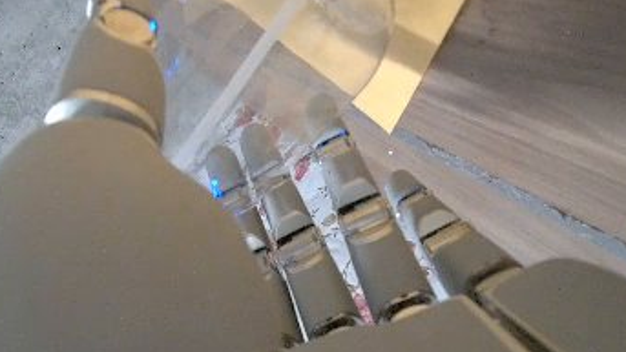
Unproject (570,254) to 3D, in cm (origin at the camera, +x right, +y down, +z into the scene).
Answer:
(15.5, 4.7, 27.0)

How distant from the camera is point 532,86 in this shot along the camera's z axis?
170mm

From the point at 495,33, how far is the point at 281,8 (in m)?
0.080

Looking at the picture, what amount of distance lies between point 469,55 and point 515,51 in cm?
2.2

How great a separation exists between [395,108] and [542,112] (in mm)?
108

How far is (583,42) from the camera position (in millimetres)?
138

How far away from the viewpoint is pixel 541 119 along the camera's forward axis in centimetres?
18.2

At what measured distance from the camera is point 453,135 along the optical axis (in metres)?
0.255

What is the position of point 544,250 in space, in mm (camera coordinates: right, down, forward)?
(155, 49, 297)

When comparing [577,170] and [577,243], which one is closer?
[577,170]

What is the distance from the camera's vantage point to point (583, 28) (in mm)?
134

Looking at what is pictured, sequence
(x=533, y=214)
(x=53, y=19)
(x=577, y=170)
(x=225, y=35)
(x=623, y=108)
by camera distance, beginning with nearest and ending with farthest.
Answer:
(x=225, y=35)
(x=623, y=108)
(x=577, y=170)
(x=533, y=214)
(x=53, y=19)

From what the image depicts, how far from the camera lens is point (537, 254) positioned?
313 mm

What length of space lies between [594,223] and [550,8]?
126 mm

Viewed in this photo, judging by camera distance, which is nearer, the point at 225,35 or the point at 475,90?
the point at 225,35

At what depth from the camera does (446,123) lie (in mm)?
247

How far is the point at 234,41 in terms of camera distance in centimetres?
12.5
